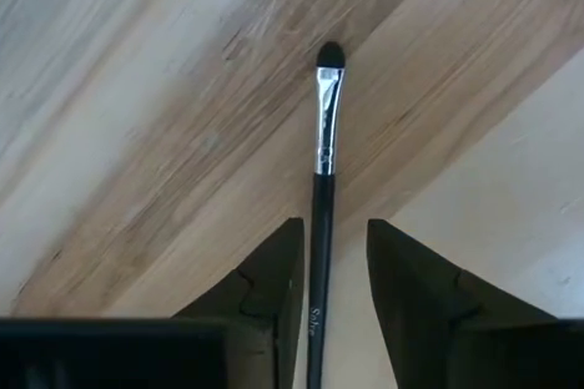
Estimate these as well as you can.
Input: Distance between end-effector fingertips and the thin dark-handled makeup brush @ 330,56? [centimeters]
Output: It measures 5.0 cm.
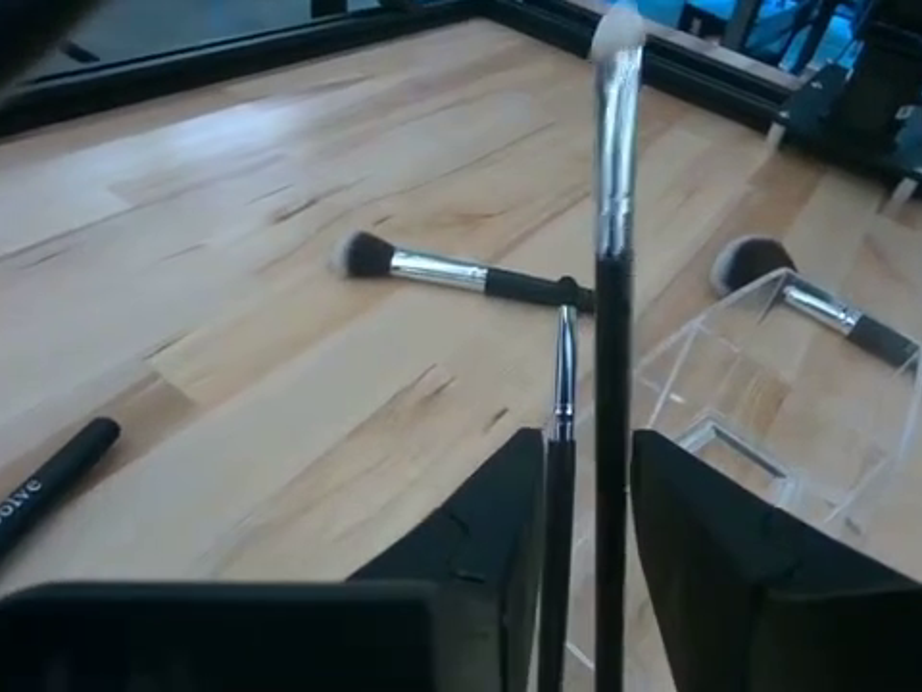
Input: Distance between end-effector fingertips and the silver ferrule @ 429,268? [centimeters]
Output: It measures 21.6 cm.
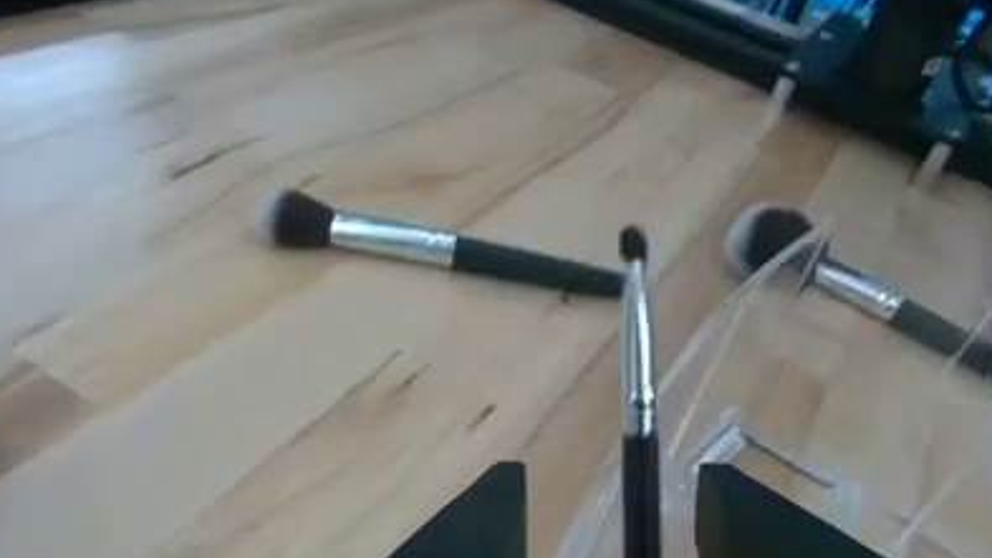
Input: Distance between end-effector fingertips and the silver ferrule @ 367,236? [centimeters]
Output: It measures 22.7 cm.
